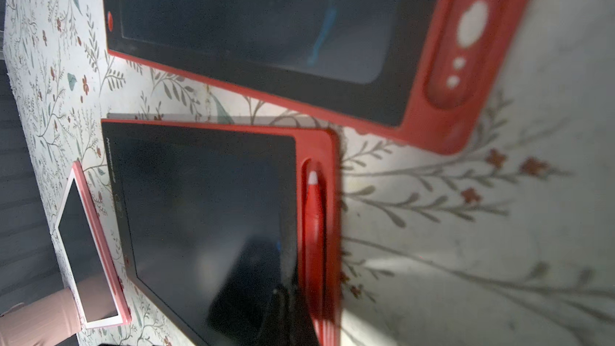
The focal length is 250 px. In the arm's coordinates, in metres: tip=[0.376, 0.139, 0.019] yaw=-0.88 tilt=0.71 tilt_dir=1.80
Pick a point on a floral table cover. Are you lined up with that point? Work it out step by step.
Floral table cover: at (497, 246)
Spot straight below the gripper: (295, 296)
Offset right in the picture ≈ 0.057 m
Offset up in the picture ≈ 0.036 m
Picture right, in the arm's axes = (cos(yaw), sin(yaw)) = (cos(-0.88), sin(-0.88)) = (0.637, -0.771)
Picture up, in the arm's axes = (-sin(yaw), cos(yaw)) = (0.771, 0.637)
Move = offset right × picture right + offset up × picture up = 0.057 × (0.637, -0.771) + 0.036 × (0.771, 0.637) = (0.064, -0.021) m
New position = tip + move = (0.376, 0.139) + (0.064, -0.021) = (0.440, 0.118) m
Distance to move = √(0.064² + (-0.021)²) = 0.067 m
Lined up (within 0.02 m)? 0.067 ≥ 0.02, so no
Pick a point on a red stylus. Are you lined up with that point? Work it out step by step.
Red stylus: at (314, 237)
Spot straight below the gripper: (295, 296)
Offset right in the picture ≈ 0.008 m
Offset up in the picture ≈ 0.026 m
Picture right, in the arm's axes = (cos(yaw), sin(yaw)) = (cos(-0.88), sin(-0.88)) = (0.637, -0.771)
Picture up, in the arm's axes = (-sin(yaw), cos(yaw)) = (0.771, 0.637)
Move = offset right × picture right + offset up × picture up = 0.008 × (0.637, -0.771) + 0.026 × (0.771, 0.637) = (0.025, 0.010) m
New position = tip + move = (0.376, 0.139) + (0.025, 0.010) = (0.401, 0.149) m
Distance to move = √(0.025² + 0.010²) = 0.027 m
Lined up (within 0.02 m)? 0.027 ≥ 0.02, so no
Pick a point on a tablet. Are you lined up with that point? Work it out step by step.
Tablet: at (92, 278)
Spot straight below the gripper: (295, 296)
Offset right in the picture ≈ -0.345 m
Offset up in the picture ≈ -0.139 m (as if seen from straight overhead; perspective puts the point's pixel above the landing spot)
Picture right, in the arm's axes = (cos(yaw), sin(yaw)) = (cos(-0.88), sin(-0.88)) = (0.637, -0.771)
Picture up, in the arm's axes = (-sin(yaw), cos(yaw)) = (0.771, 0.637)
Move = offset right × picture right + offset up × picture up = -0.345 × (0.637, -0.771) + (-0.139) × (0.771, 0.637) = (-0.327, 0.177) m
New position = tip + move = (0.376, 0.139) + (-0.327, 0.177) = (0.049, 0.316) m
Distance to move = √((-0.327)² + 0.177²) = 0.372 m
Lined up (within 0.02 m)? 0.372 ≥ 0.02, so no
